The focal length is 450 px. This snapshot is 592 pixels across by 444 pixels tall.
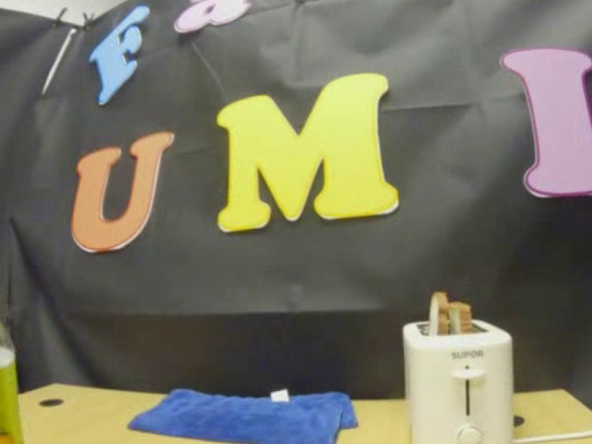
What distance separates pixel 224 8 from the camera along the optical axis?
103.2 centimetres

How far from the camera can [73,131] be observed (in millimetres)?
1158

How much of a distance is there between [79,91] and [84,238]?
58.5 centimetres

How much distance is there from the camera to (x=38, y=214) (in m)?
1.10

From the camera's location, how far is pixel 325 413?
1.989ft

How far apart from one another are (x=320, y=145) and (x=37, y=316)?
3.137 feet

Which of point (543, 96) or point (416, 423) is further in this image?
point (543, 96)

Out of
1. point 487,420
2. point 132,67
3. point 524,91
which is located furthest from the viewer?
point 132,67

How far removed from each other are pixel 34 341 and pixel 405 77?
1.21 meters

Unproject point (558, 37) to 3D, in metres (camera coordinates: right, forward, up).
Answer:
(0.440, 0.617, 0.421)

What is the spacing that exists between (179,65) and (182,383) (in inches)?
34.32

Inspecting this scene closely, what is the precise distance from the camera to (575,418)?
17.80 inches

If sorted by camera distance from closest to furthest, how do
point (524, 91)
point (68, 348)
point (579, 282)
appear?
point (579, 282), point (524, 91), point (68, 348)

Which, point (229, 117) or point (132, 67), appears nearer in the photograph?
point (229, 117)

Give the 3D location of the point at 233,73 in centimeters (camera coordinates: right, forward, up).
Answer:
(-15.7, 94.8, 39.6)

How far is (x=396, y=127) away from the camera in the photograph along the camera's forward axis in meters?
0.74

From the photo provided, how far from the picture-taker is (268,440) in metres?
0.53

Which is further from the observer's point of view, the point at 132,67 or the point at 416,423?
the point at 132,67

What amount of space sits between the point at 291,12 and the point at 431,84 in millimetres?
439

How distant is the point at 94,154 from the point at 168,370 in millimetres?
685

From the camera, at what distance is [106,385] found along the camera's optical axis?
0.92 metres

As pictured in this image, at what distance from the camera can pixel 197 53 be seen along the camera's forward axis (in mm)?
1021

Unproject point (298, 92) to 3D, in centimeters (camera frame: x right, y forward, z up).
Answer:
(-0.5, 85.3, 30.3)
